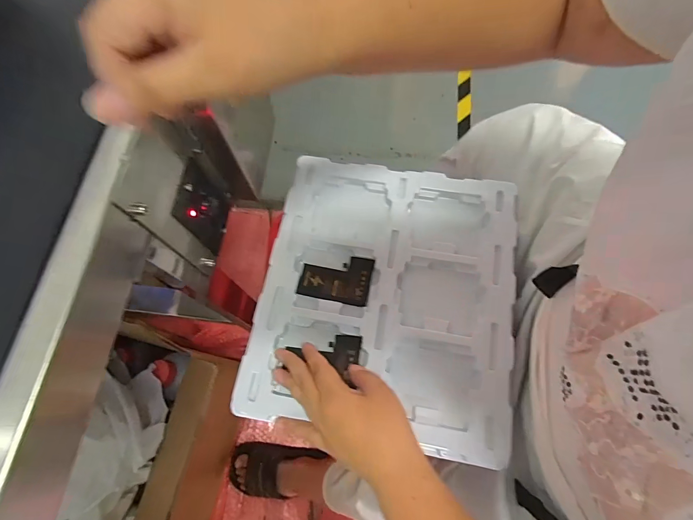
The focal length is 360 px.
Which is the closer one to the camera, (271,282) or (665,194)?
(665,194)

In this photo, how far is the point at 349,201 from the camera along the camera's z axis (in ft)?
1.513

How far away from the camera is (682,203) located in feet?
0.604

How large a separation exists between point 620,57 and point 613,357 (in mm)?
189

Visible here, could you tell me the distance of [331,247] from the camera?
43.3 cm

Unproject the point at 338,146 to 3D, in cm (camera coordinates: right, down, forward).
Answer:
(-2.4, -36.0, 114.2)

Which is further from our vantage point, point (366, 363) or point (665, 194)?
point (366, 363)

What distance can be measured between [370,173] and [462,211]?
124 mm

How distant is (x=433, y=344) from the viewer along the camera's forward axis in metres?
0.388

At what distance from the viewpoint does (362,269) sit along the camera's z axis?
1.392ft

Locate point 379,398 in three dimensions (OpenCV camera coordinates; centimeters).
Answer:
(2.9, 12.0, 31.5)

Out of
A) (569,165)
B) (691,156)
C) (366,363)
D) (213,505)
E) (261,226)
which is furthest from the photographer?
(261,226)

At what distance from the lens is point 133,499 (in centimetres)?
57.8

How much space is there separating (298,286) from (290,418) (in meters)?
0.140

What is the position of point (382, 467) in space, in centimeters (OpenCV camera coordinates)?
(2.7, 15.5, 27.1)

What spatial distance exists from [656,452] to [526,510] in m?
0.247

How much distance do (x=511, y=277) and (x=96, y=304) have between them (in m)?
0.456

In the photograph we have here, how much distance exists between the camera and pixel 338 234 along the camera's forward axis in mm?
436

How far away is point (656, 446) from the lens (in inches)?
7.04

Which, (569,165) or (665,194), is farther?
(569,165)

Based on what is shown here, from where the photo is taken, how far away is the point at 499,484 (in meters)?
0.381

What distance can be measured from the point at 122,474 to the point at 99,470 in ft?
0.114

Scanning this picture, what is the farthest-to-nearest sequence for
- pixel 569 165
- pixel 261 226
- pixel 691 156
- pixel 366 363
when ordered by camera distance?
pixel 261 226, pixel 569 165, pixel 366 363, pixel 691 156
